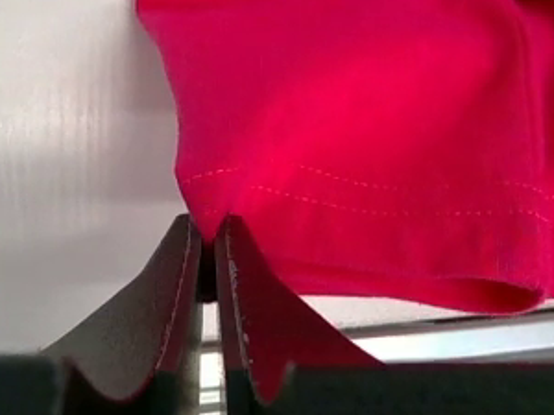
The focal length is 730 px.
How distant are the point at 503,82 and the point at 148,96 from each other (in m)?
0.10

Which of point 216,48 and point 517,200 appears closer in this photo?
point 216,48

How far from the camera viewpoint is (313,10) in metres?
0.20

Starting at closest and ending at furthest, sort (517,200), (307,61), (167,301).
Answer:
(167,301), (307,61), (517,200)

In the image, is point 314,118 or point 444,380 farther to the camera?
point 314,118

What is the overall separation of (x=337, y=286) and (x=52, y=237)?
81 millimetres

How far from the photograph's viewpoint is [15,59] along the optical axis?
7.81 inches

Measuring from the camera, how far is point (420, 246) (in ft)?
0.68

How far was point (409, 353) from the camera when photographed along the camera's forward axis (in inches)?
8.76

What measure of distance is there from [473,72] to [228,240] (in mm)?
122

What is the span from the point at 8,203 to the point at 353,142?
3.88 inches

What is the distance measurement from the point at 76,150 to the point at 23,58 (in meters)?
0.03

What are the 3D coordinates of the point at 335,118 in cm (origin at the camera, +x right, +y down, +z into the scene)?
(1.4, -2.4, 19.9)

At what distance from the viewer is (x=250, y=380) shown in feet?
0.22

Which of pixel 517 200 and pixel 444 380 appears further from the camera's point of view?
pixel 517 200

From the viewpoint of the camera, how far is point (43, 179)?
0.20 metres

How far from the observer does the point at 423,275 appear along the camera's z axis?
0.680ft

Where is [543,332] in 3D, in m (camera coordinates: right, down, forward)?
(0.082, 0.039, 0.239)

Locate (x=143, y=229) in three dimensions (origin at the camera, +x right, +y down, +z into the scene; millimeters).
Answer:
(-41, 7, 210)

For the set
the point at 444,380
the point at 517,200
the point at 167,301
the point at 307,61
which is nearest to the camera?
the point at 444,380

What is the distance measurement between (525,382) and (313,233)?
0.16 m

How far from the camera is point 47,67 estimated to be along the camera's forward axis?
201mm

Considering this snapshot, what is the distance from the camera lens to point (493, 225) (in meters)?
0.21
